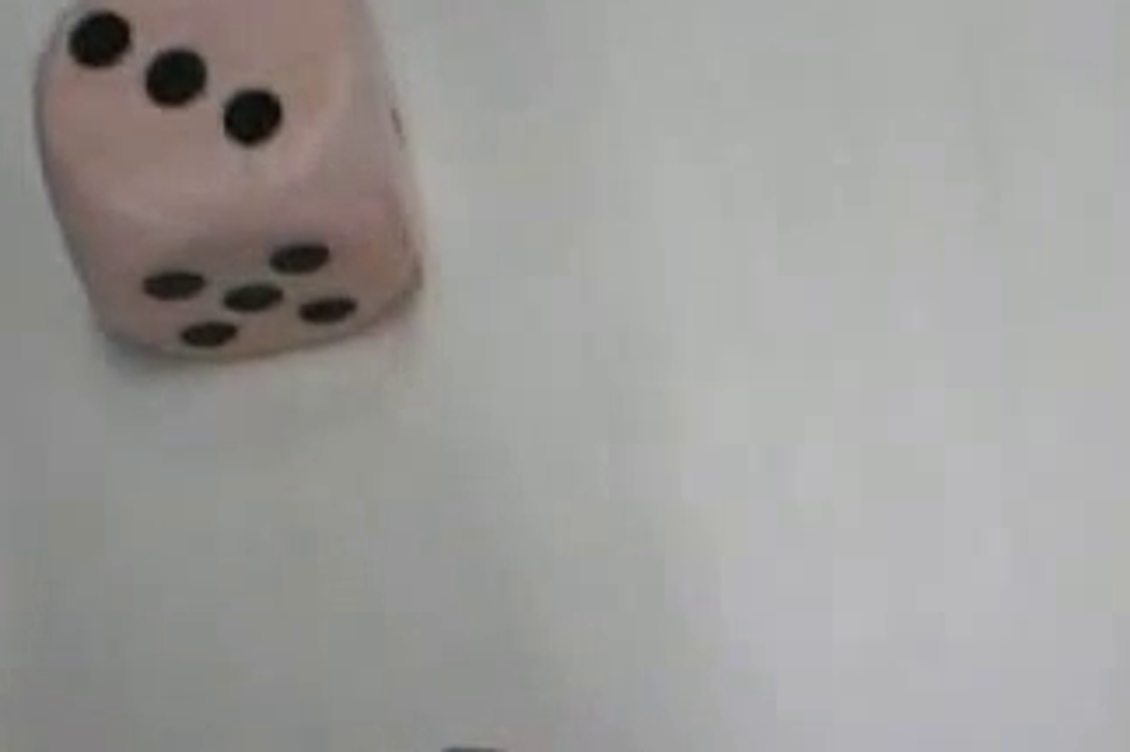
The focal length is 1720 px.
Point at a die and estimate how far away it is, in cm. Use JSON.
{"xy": [215, 110], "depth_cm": 14.5}
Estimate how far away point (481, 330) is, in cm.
16.7
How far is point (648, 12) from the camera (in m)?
0.173
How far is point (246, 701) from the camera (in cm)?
16.1
